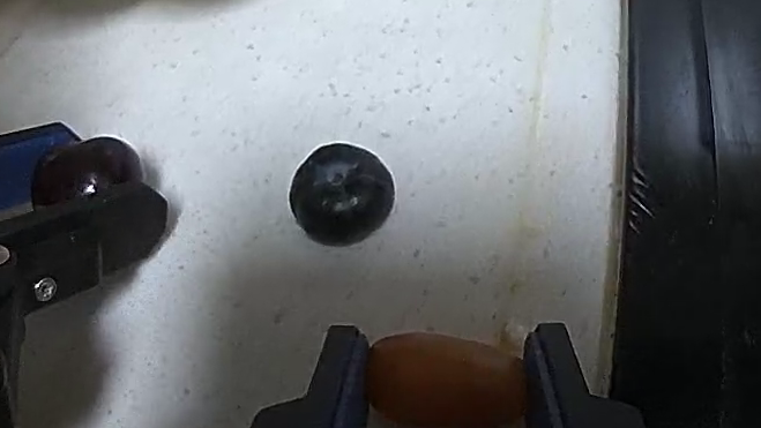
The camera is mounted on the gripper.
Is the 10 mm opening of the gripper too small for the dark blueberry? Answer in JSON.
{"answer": true}

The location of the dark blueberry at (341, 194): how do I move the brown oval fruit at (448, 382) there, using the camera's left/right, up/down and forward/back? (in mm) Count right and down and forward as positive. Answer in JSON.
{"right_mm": -22, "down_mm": -30, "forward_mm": 31}

